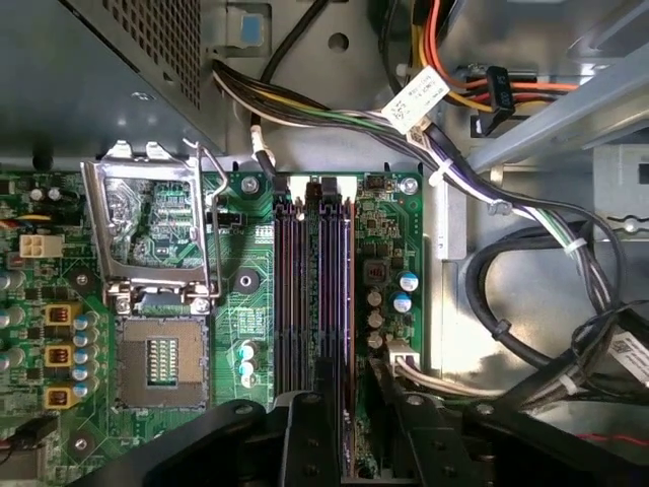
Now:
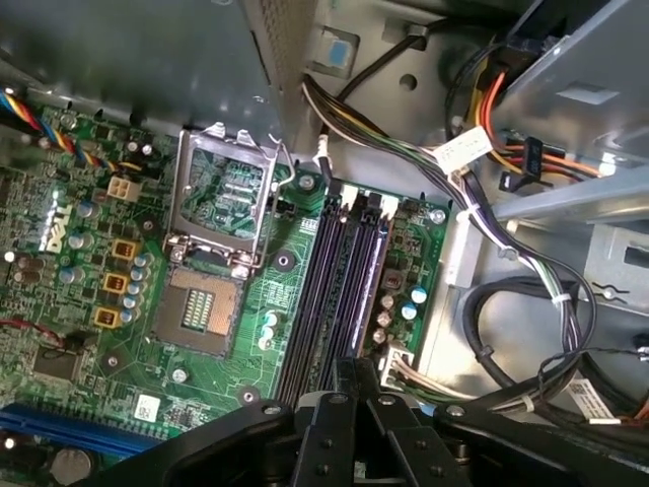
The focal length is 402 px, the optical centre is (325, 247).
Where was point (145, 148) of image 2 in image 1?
[51, 193]
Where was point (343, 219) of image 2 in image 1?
[300, 217]
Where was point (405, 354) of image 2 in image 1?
[409, 356]
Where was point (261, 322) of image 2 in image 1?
[237, 357]
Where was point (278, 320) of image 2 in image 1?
[256, 350]
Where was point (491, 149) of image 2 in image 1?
[448, 91]
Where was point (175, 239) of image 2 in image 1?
[116, 288]
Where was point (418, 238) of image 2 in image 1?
[393, 217]
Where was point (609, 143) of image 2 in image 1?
[585, 50]
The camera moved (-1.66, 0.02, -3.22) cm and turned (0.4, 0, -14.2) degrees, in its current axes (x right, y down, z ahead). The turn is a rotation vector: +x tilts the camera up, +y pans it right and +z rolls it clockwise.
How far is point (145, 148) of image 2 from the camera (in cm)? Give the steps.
Same point in image 1: (51, 193)
Lens distortion: small
Corrected for the turn = (51, 193) rotated by (-0.4, 0, 14.2) degrees = (73, 130)
Disparity in x = 73 − 145 = -72 px
Pixels from centre = 73 − 325 = -252 px
Depth = (focal length × move right − pixels from centre × move ahead) ÷ disparity = (402 × (-1.66) − (-252) × (-3.22)) ÷ (-72) = (-667.32 − 811.44) ÷ (-72) = -1478.76 ÷ (-72) = 20.5 cm
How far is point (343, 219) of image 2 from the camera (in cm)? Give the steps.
Same point in image 1: (300, 217)
Lens distortion: small
Corrected for the turn = (300, 217) rotated by (-0.4, 0, 14.2) degrees = (308, 215)
Disparity in x = 308 − 343 = -35 px
Pixels from centre = 308 − 325 = -17 px
Depth = (focal length × move right − pixels from centre × move ahead) ÷ disparity = (402 × (-1.66) − (-17) × (-3.22)) ÷ (-35) = (-667.32 − 54.74) ÷ (-35) = -722.06 ÷ (-35) = 20.6 cm
